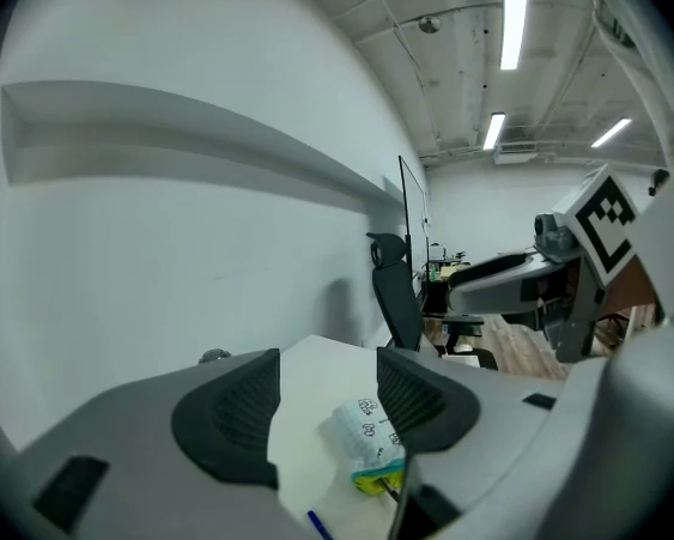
**Question:** Looking at this photo, what's the depth of pixel [246, 334]? Measure in inches.
**Answer:** ~21.6 in

**Question:** Pixel [405, 190] to pixel [200, 345], how far? Measure in inches.
**Answer:** ~54.1 in

**Question:** How far back from the lens is pixel [481, 220]? Measure in inches.
**Answer:** ~141.7 in

**Question:** In terms of depth, which comes first from the camera: pixel [405, 190] or pixel [375, 303]?
**Answer:** pixel [405, 190]

**Question:** Estimate depth: pixel [200, 345]. Measure in inches.
**Answer:** ~16.6 in

**Question:** Tell me how far into the scene pixel [341, 144] sits, measured from the camera. Measure in inches.
**Answer:** ~29.4 in

**Question:** Length of the straight line joining pixel [261, 396] and pixel [246, 334]? Measure in inches.
**Answer:** ~22.2 in

**Question:** Less than 7.3 in between the lens and pixel [261, 396]?
**Answer:** yes

